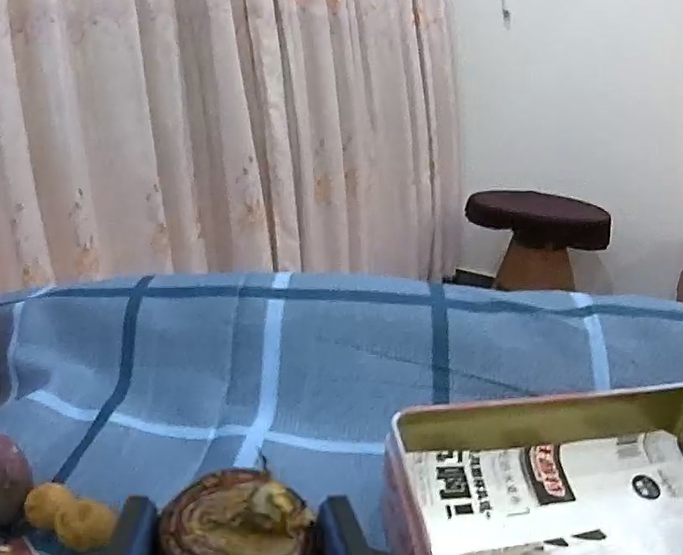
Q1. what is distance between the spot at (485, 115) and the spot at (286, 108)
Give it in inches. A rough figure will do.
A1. 52 in

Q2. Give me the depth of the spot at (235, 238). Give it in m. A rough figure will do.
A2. 1.43 m

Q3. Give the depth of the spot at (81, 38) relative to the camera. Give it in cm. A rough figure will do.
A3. 103 cm

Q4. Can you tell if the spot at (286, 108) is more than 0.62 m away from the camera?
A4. yes

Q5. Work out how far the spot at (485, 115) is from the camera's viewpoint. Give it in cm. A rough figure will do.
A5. 245 cm

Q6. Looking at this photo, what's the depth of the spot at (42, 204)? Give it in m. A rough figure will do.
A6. 1.01 m

